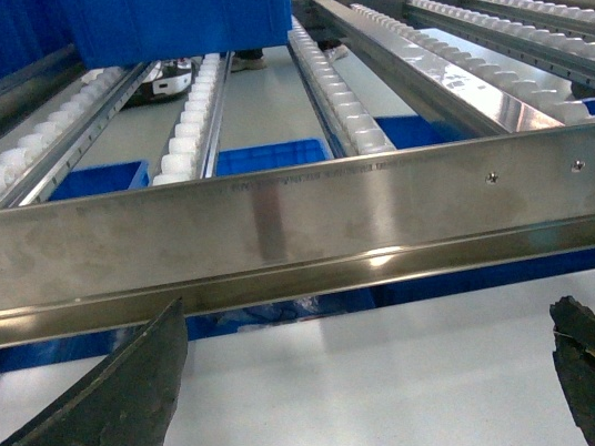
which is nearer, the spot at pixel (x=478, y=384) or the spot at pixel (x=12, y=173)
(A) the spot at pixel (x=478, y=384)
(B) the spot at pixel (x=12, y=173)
(A) the spot at pixel (x=478, y=384)

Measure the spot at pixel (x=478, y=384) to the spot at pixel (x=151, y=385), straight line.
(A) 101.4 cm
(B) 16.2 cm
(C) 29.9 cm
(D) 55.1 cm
(C) 29.9 cm

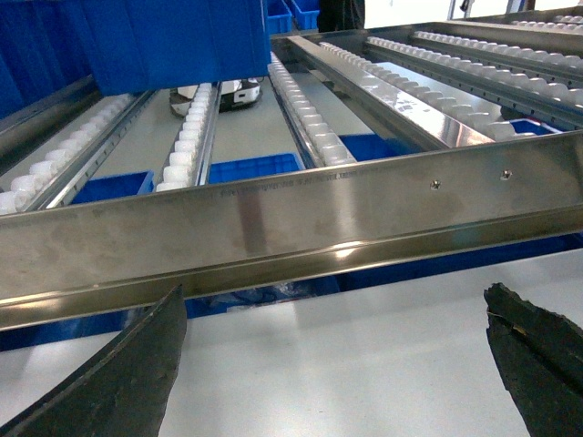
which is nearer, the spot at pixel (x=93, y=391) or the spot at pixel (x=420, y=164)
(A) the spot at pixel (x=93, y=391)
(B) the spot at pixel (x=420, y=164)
(A) the spot at pixel (x=93, y=391)

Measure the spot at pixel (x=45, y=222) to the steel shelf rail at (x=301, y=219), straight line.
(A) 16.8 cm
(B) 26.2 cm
(A) 16.8 cm

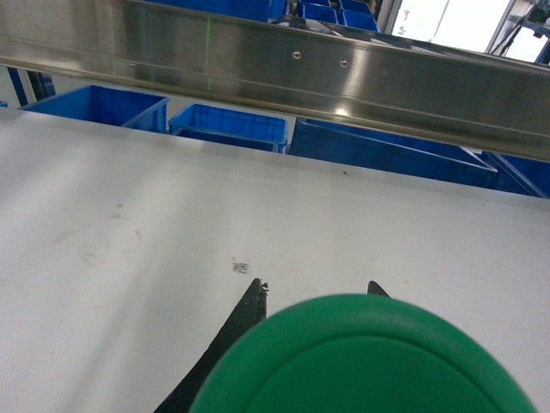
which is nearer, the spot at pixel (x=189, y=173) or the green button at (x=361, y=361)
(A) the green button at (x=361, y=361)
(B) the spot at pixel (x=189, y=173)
(A) the green button at (x=361, y=361)

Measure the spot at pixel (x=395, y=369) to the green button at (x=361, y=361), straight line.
0.7 cm

